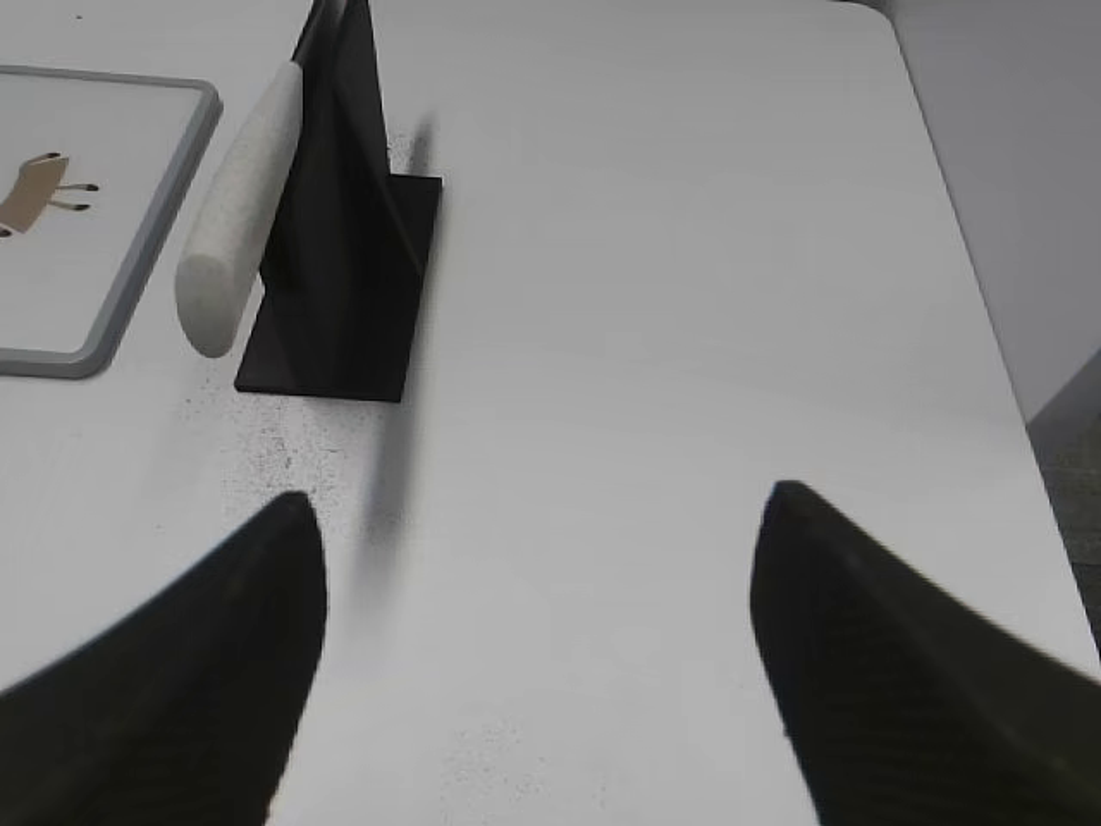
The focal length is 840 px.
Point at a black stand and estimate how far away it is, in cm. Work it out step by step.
Location: (350, 241)
Endpoints: (319, 394), (376, 74)
Apparent span = √((376 − 319)² + (394 − 74)²) = 325 px
True span ≈ 16.9 cm
Distance from the camera = focal length × true span / apparent span = 840 × 16.9 / 325 = 43.7 cm
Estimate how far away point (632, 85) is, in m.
0.563
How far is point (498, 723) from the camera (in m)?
0.324
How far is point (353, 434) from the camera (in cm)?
39.4
